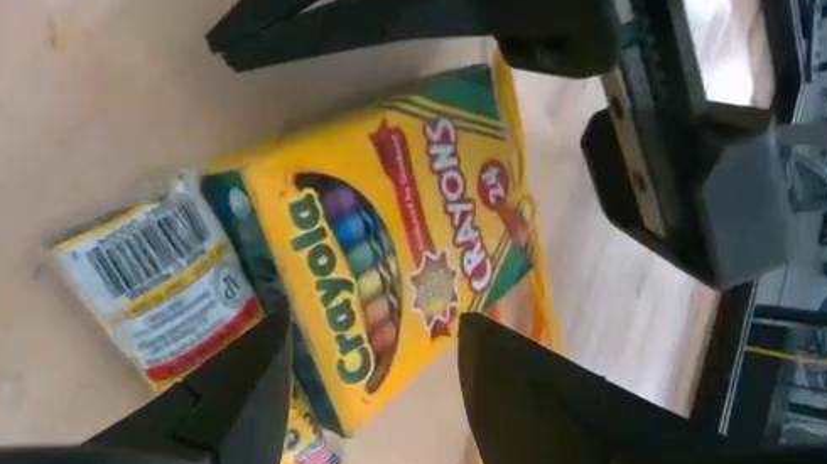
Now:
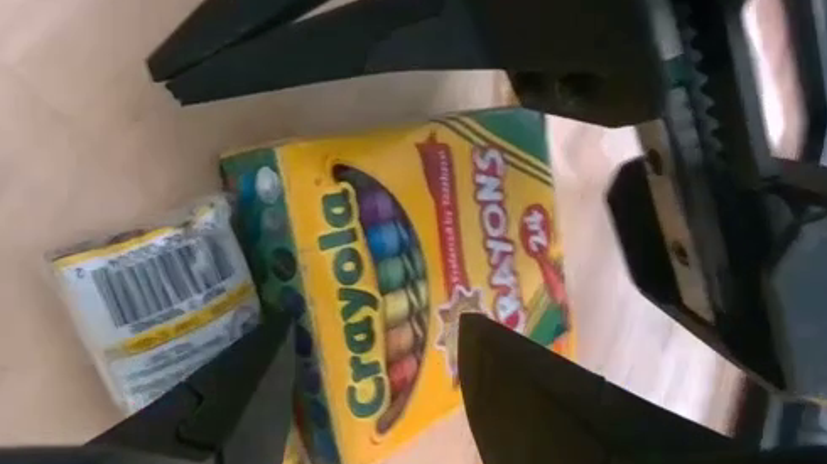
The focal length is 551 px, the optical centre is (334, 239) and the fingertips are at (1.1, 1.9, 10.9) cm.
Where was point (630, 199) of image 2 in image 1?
[601, 142]
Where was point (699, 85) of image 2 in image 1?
[649, 43]
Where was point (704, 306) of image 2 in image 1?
[658, 223]
